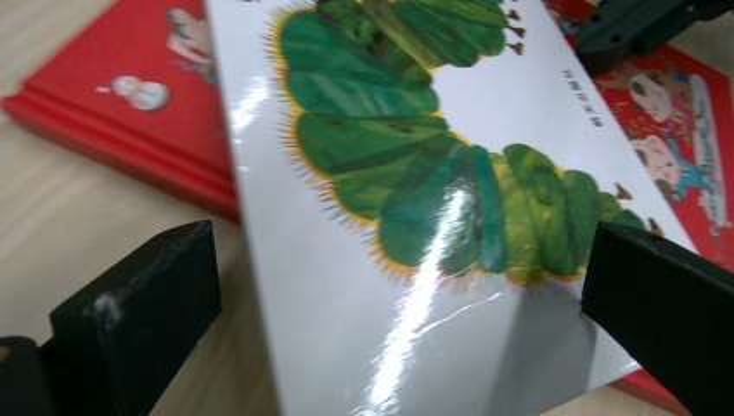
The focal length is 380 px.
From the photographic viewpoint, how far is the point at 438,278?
0.087m

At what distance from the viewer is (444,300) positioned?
78 mm

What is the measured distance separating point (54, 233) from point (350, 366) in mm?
82

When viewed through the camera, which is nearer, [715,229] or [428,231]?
[428,231]

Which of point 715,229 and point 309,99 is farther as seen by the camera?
point 715,229

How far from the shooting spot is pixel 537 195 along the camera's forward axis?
4.20 inches

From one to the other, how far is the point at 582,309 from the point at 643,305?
0.016 meters

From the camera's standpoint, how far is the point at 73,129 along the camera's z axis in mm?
95

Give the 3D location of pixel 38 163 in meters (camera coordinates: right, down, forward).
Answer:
(-0.087, -0.012, 0.099)

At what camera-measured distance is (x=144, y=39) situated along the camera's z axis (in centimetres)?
11.0

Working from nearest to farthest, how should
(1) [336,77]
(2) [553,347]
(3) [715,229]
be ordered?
(2) [553,347]
(1) [336,77]
(3) [715,229]

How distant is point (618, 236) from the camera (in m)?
0.076

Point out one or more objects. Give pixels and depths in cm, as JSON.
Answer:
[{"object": "white cover", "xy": [416, 174], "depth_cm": 9.9}]

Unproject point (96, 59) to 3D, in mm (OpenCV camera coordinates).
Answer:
(-75, -41, 104)

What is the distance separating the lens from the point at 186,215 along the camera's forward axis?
10.4cm

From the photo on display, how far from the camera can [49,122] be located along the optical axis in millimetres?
94

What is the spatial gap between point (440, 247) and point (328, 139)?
0.039 meters

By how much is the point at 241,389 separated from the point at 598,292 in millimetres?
86
